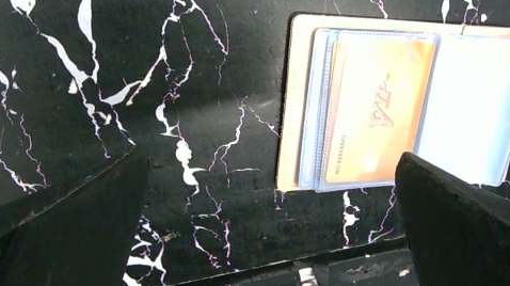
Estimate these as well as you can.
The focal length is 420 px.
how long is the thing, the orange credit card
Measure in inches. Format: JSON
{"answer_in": 3.5}
